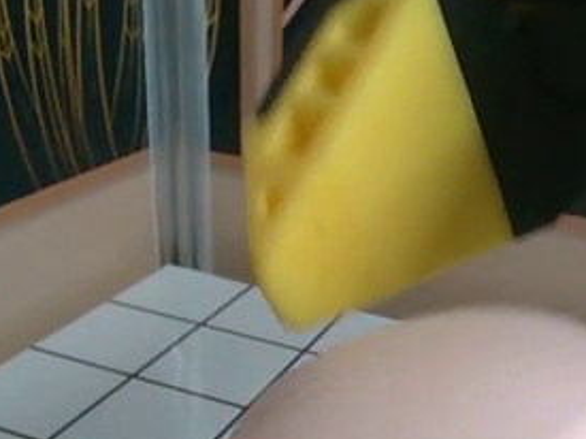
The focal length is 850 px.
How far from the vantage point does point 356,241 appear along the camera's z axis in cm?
14.4

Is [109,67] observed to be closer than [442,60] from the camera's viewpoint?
No

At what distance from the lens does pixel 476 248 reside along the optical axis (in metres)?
0.165

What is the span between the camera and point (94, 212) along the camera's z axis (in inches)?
31.34

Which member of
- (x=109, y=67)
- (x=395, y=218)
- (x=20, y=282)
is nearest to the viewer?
(x=395, y=218)

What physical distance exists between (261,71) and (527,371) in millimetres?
766

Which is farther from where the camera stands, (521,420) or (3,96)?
(3,96)

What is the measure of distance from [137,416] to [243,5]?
0.395m

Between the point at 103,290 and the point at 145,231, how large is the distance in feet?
0.267

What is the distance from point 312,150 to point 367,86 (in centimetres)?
1.4

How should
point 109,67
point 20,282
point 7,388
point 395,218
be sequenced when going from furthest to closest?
1. point 109,67
2. point 20,282
3. point 7,388
4. point 395,218

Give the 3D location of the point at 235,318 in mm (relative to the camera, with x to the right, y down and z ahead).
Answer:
(-50, 90, 767)

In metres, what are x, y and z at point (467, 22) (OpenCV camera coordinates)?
(0.032, -0.036, 0.158)

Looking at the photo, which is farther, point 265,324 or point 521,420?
point 265,324

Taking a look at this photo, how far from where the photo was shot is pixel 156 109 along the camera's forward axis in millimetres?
852

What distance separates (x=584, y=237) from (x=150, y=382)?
15.50 inches

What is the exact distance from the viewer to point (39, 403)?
2.066ft

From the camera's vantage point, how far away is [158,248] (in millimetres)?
900

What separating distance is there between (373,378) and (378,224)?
2.54 inches

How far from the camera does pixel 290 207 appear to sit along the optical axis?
0.136 meters

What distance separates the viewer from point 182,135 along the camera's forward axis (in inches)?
33.88

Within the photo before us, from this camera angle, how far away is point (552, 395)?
7.3cm

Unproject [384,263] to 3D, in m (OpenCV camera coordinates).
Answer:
(0.016, 0.008, 0.149)
